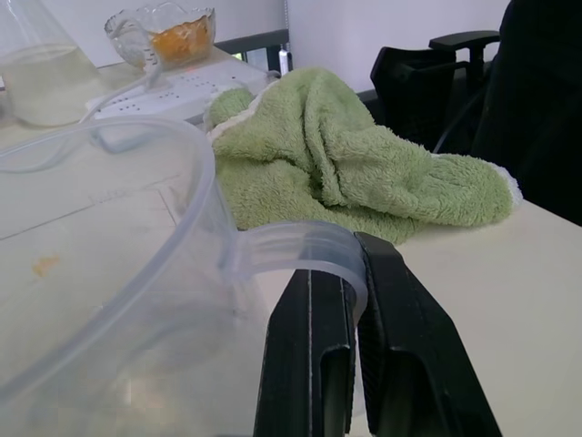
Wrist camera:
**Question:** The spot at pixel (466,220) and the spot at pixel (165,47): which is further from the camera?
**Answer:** The spot at pixel (165,47)

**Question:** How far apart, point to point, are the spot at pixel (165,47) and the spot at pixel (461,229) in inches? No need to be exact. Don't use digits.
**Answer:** Nineteen inches

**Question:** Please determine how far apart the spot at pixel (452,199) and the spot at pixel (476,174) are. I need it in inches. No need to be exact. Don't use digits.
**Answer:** One inch

